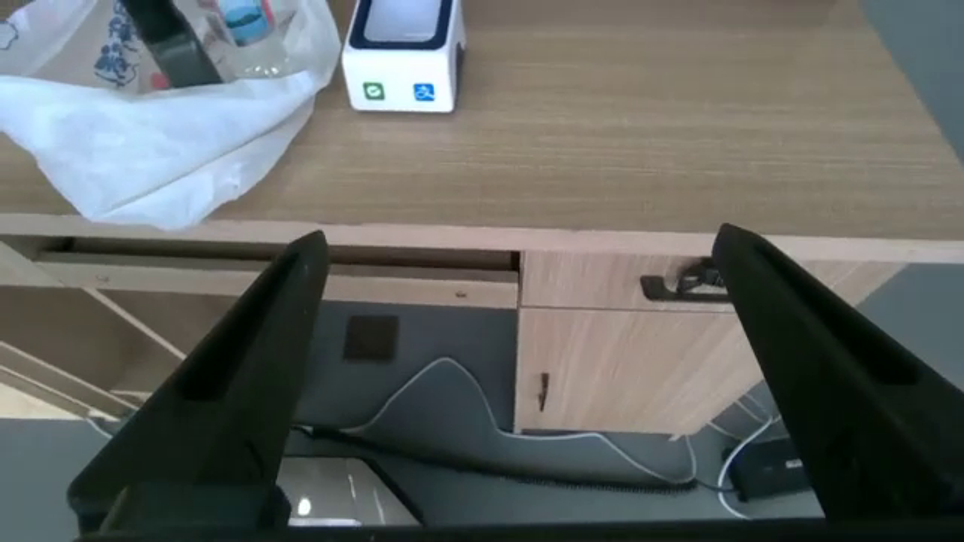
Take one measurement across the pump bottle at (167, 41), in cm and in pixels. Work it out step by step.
True size ≈ 3.5 cm
Edges: (150, 52), (192, 28)
Size in pixels = √((192 − 150)² + (52 − 28)²) = 48 px
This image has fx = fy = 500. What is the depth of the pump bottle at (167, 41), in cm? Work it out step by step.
Depth = focal length × true size ÷ size in pixels = 500 × 3.5 ÷ 48 = 36.5 cm
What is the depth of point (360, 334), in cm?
111.3
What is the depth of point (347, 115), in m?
0.461
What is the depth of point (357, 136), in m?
0.445
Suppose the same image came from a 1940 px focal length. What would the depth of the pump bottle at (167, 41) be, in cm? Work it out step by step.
Depth = focal length × true size ÷ size in pixels = 1940 × 3.5 ÷ 48 = 141.5 cm
